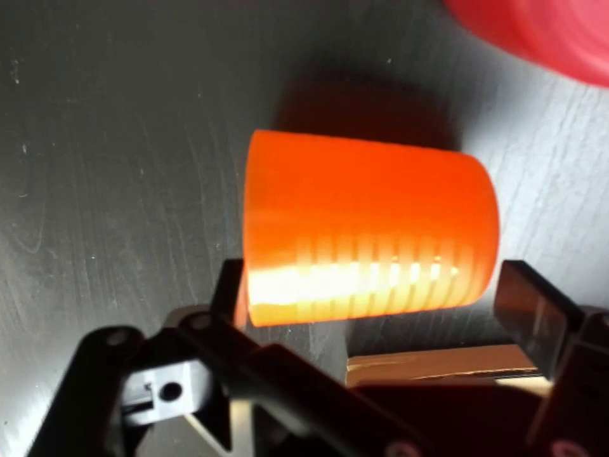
Does the orange cup have a width larger than 0.1 m? -> nope
closest to cam between the orange cup and the dark tabletop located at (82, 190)? Answer in a sentence. -> Checking the orange cup against the dark tabletop, the one with less depth is the orange cup.
